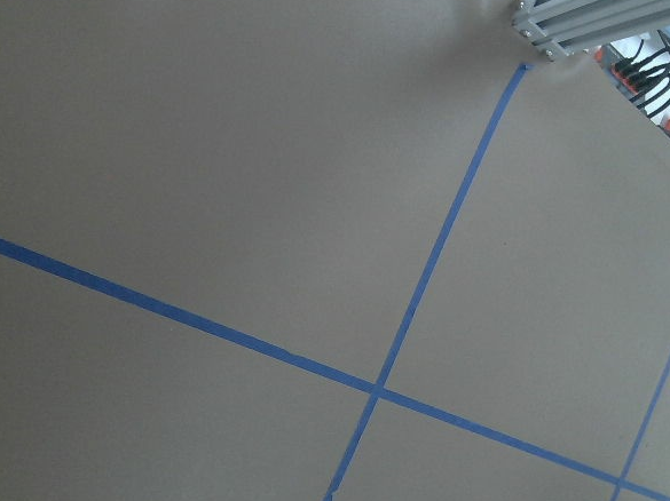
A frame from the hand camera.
Prompt: how far is it the surface at (411,61) to the surface at (313,105)
No need to be exact. Reply in plain English.
Response: Somewhere around 104 mm.

Prompt: What is the range offset of the surface at (411,61) behind the surface at (118,259)? No need to be exact. Reply in plain English.
Response: Roughly 80 mm.

Prompt: Range to the surface at (313,105)? No need to be exact. Reply in plain English.
Response: Looks like 445 mm.

Prompt: Could you estimate how far the surface at (340,317) is from the camera? No need to be exact. Reply in plain English.
Response: Looks like 476 mm.

Prompt: The surface at (235,436) from the surface at (596,174), distance? No need to be exact. Reply in plain English.
Response: Roughly 463 mm.

Prompt: How far would I have to move to get from the surface at (340,317) to the surface at (4,338) in a straight line? No need to be exact. Reply in plain English.
Response: Just about 257 mm.

Prompt: farther from camera: the surface at (596,174) than the surface at (235,436)? Answer yes or no.
Response: yes

